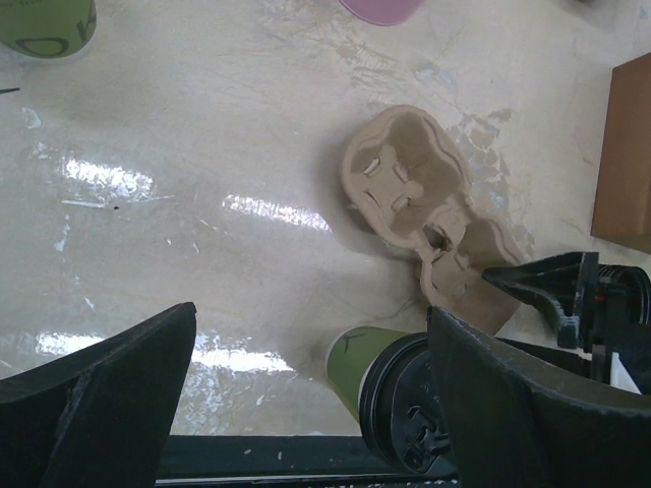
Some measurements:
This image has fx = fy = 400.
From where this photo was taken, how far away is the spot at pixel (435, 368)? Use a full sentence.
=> In this image, the depth of the spot at pixel (435, 368) is roughly 135mm.
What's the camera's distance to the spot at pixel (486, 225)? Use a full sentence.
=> Looking through the camera, the spot at pixel (486, 225) is about 352mm away.
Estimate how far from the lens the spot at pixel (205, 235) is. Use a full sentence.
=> The distance from the camera to the spot at pixel (205, 235) comes out to 307mm.
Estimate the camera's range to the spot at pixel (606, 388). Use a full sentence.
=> The z-distance from the camera to the spot at pixel (606, 388) is 75mm.
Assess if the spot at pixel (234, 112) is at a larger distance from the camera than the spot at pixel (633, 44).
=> no
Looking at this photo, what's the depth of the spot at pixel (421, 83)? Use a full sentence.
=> The spot at pixel (421, 83) appears at a camera distance of 378mm.
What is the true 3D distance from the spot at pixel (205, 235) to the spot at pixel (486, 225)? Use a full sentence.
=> Taking depth into account, the spot at pixel (205, 235) and the spot at pixel (486, 225) are 240mm apart.
